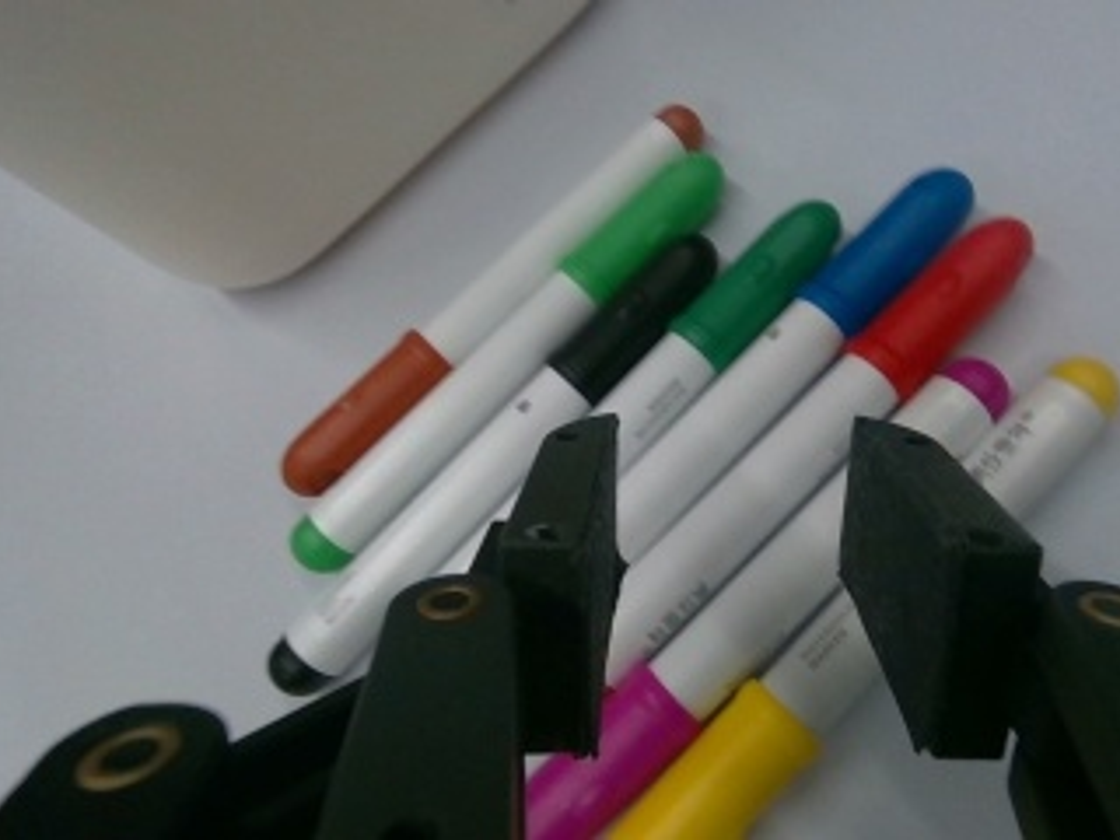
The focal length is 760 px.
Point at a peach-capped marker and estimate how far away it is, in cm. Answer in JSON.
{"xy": [432, 348], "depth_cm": 17.8}
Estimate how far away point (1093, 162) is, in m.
0.17
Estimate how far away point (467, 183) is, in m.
0.21
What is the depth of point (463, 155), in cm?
21.6
